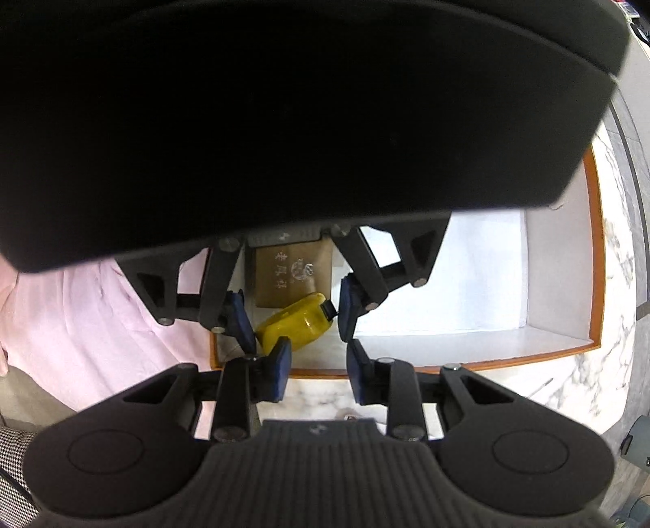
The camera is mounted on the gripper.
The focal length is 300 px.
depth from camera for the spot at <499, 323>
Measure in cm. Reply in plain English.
From where the picture was taken, the spot at <499, 323> is about 27.6 centimetres away.
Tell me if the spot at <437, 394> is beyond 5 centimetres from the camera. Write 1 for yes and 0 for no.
1
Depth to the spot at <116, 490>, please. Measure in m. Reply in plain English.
The estimated depth of the spot at <116, 490> from the camera is 0.033 metres.
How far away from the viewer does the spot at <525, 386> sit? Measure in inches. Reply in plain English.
Along the camera's viewing axis, the spot at <525, 386> is 10.9 inches out.
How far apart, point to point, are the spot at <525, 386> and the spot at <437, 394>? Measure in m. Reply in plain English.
distance from the spot at <525, 386> to the spot at <437, 394> is roughly 0.283 metres
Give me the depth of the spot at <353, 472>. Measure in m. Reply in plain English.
Looking through the camera, the spot at <353, 472> is about 0.044 metres away.
